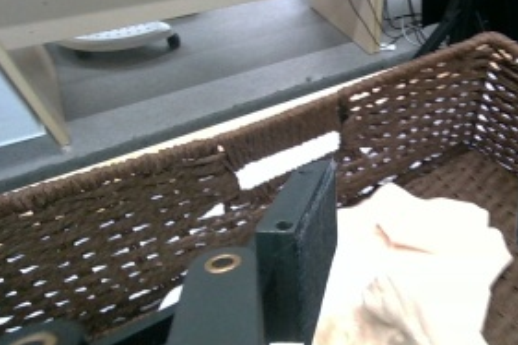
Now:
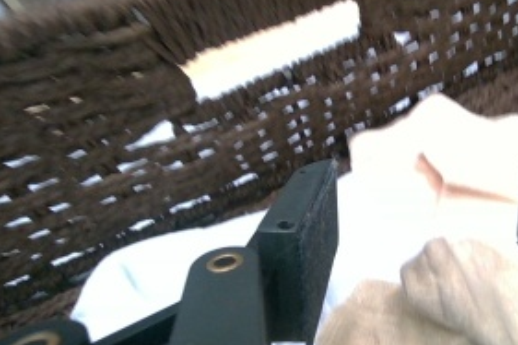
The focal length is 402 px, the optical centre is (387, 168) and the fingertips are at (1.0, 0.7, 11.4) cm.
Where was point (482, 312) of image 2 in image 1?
[407, 313]
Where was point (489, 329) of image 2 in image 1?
[411, 323]
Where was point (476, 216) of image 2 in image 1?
[411, 263]
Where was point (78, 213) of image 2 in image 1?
[161, 260]
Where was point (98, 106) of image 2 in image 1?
[188, 195]
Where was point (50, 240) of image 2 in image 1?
[137, 279]
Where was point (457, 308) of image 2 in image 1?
[393, 310]
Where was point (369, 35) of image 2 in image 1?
[345, 150]
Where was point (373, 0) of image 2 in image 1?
[347, 131]
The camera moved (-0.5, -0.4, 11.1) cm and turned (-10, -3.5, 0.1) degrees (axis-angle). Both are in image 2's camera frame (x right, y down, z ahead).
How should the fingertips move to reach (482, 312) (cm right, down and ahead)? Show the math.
Same point in image 1: (407, 313)
Lens distortion: small
Corrected for the turn = (407, 313) rotated by (10, 3.5, -0.1) degrees = (430, 238)
Disparity in y = 238 - 312 = -74 px
Pixels from centre = 238 - 168 = 70 px
Depth = (focal length * move down - pixels from centre * move ahead) / disparity = (402 * (-0.4) - 70 * 11.1) / (-74) = (-160.8 - 777) / (-74) = -937.8 / (-74) = 12.7 cm
Right of the camera = (x - centre x) * depth / focal length = (482 - 387) * 12.7 / 402 = 3.0 cm
Down from the camera = (y - centre y) * depth / focal length = (312 - 168) * 12.7 / 402 = 4.5 cm
Offset = (right, down, depth) - fingertips = (3.0, 4.5, 12.7) - (1.0, 0.7, 11.4) = (2.0, 3.8, 1.3) cm
If I closed now, would that point be between the fingertips? no
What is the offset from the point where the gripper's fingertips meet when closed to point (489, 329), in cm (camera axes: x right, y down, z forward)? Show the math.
Same point in image 1: (411, 323)
Lens distortion: small
Corrected for the turn = (411, 323) rotated by (10, 3.5, -0.1) degrees = (434, 247)
Disparity in y = 247 - 329 = -82 px
Pixels from centre = 247 - 168 = 79 px
Depth = (focal length * move down - pixels from centre * move ahead) / disparity = (402 * (-0.4) - 79 * 11.1) / (-82) = (-160.8 - 876.9) / (-82) = -1037.7 / (-82) = 12.7 cm
Right of the camera = (x - centre x) * depth / focal length = (489 - 387) * 12.7 / 402 = 3.2 cm
Down from the camera = (y - centre y) * depth / focal length = (329 - 168) * 12.7 / 402 = 5.1 cm
Offset = (right, down, depth) - fingertips = (3.2, 5.1, 12.7) - (1.0, 0.7, 11.4) = (2.2, 4.4, 1.3) cm
If I closed now, would that point be between the fingertips? no
